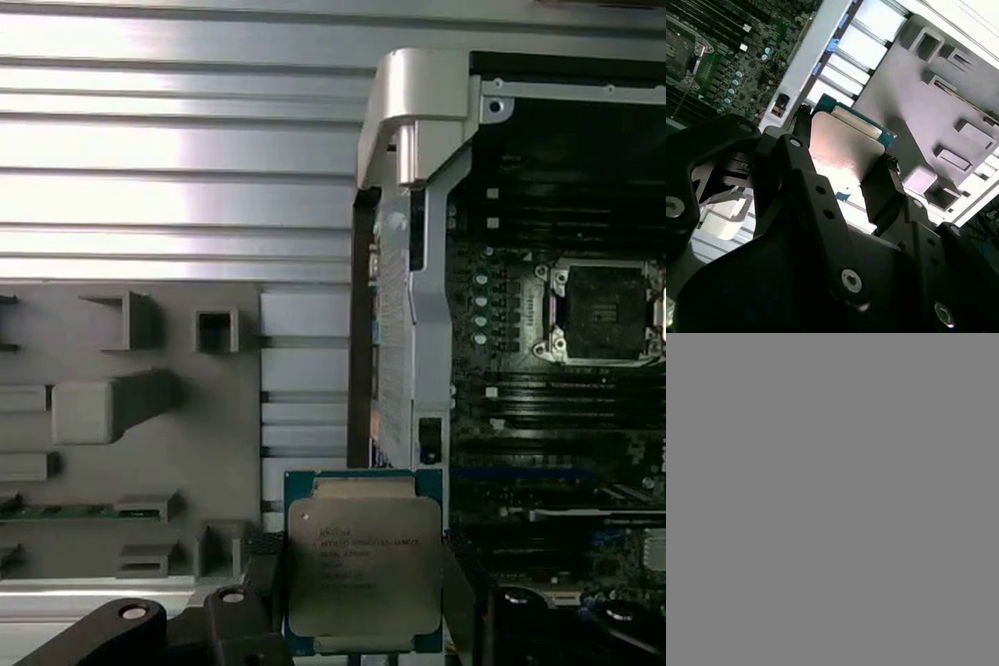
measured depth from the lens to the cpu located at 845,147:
0.14 meters.
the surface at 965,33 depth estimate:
0.34 meters.
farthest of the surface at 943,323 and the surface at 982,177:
The surface at 982,177.
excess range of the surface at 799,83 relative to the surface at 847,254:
0.14 meters.
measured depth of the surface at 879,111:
0.39 meters.
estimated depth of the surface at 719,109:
0.37 meters.
